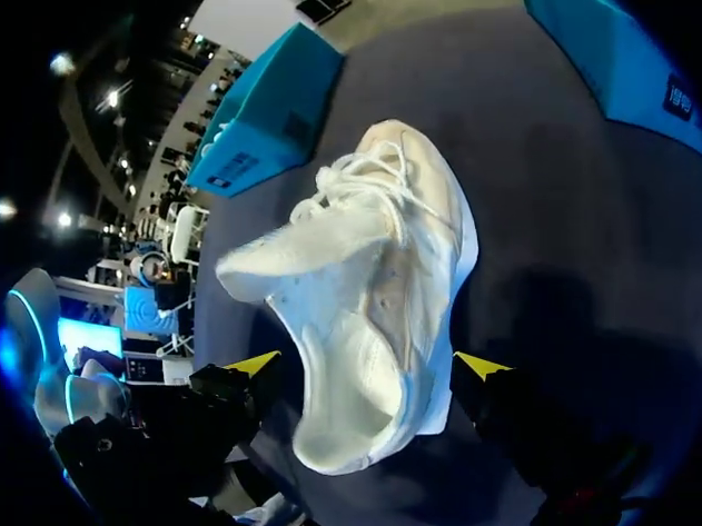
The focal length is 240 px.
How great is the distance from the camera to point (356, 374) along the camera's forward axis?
162 millimetres

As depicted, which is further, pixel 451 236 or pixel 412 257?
pixel 451 236

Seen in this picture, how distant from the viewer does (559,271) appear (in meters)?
0.127

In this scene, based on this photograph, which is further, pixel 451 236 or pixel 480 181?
pixel 480 181

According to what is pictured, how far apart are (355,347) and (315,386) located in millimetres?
43

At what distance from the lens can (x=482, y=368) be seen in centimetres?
7.9

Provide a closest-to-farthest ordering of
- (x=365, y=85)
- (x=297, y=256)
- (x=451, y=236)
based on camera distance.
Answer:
1. (x=297, y=256)
2. (x=451, y=236)
3. (x=365, y=85)

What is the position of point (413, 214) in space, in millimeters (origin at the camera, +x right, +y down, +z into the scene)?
(38, -30, 138)

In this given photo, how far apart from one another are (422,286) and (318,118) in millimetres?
359

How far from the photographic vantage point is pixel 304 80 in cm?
31.0

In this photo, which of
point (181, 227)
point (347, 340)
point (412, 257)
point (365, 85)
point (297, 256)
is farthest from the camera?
point (181, 227)

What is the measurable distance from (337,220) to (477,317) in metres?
0.138

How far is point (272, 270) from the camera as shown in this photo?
7.8 centimetres

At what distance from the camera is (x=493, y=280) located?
162mm

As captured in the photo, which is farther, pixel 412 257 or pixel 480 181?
pixel 480 181

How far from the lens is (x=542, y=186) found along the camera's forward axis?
0.141m

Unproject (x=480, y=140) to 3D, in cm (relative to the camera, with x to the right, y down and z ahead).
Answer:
(12.3, -12.2, 18.1)

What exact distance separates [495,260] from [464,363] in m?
0.110

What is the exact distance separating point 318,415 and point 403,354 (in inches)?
3.48

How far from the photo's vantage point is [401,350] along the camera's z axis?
105 mm

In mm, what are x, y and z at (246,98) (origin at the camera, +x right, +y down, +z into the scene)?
(-151, -231, 245)

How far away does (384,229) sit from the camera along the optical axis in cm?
11.3

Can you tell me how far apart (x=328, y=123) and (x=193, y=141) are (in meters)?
7.164
